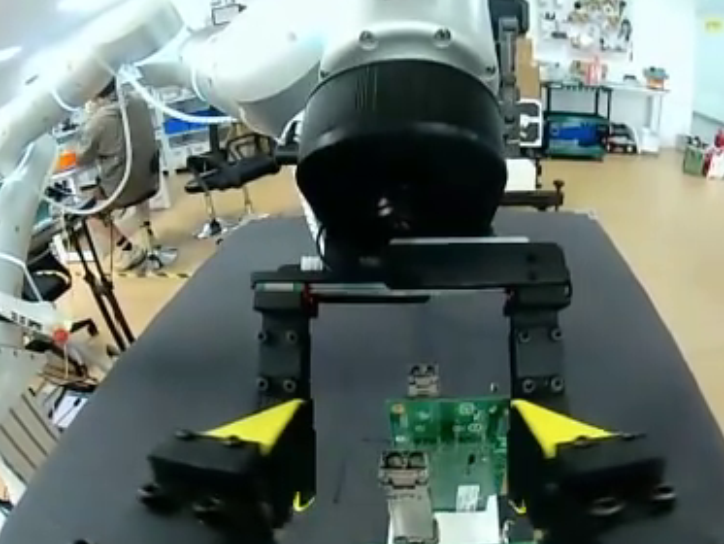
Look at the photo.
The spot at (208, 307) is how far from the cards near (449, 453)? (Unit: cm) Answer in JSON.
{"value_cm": 45.5}
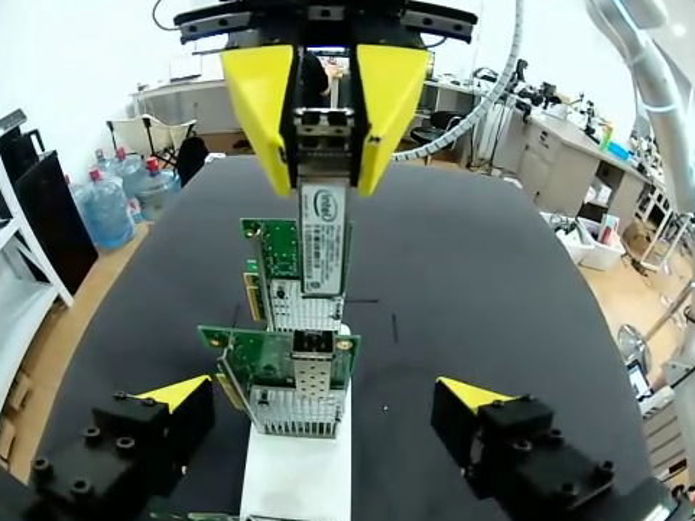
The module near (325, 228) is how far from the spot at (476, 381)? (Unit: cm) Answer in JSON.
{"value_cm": 24.0}
